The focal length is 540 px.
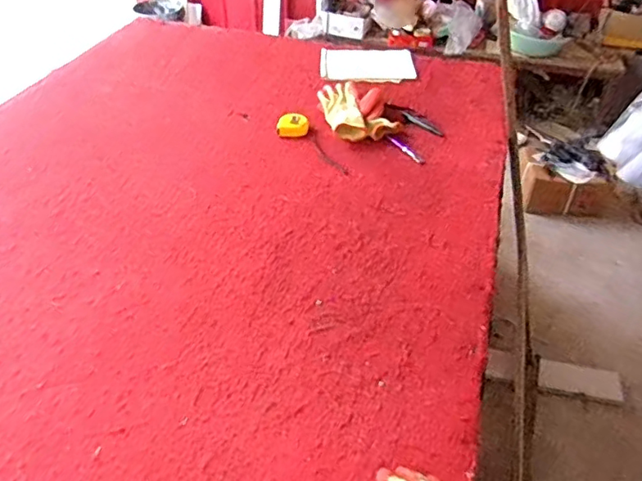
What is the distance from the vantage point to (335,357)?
0.800 m

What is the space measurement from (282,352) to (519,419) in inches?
42.86

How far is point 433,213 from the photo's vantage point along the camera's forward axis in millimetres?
1035

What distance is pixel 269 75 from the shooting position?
1399mm

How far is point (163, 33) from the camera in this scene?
162.1cm

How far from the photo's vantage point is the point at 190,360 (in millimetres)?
791

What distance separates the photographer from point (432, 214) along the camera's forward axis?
103.1cm

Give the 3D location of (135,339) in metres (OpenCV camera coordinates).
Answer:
(-0.276, 0.146, 0.813)

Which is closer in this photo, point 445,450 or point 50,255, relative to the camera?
point 445,450

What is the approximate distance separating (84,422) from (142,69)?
1037mm

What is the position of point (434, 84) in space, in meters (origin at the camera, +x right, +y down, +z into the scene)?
(0.296, -0.411, 1.401)

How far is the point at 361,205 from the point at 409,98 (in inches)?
17.54

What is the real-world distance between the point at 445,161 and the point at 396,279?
392 millimetres

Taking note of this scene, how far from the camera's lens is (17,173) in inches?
43.45

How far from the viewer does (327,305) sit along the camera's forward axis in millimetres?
866

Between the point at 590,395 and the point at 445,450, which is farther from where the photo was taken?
the point at 590,395

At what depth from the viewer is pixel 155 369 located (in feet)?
2.558

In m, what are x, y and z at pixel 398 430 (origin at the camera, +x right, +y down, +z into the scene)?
(0.098, 0.241, 0.718)

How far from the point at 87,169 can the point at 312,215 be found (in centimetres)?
48.8

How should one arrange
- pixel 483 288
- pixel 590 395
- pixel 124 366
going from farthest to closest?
1. pixel 590 395
2. pixel 483 288
3. pixel 124 366

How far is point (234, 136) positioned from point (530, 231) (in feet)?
4.975

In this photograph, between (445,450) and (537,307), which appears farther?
(537,307)

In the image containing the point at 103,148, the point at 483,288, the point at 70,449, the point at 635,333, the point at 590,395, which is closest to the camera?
the point at 70,449
